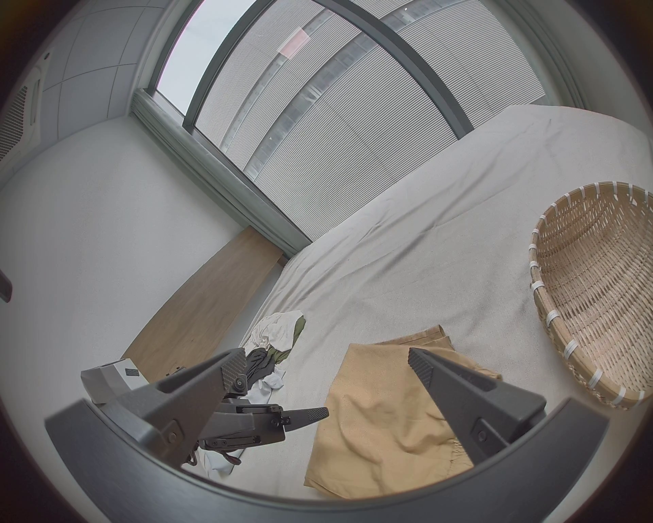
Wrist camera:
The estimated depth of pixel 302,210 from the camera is 140 cm.
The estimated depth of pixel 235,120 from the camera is 106 cm.
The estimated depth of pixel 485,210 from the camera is 31 cm.
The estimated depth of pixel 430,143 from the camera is 87 cm.
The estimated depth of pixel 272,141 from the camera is 112 cm.
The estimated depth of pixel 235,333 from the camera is 100 cm.
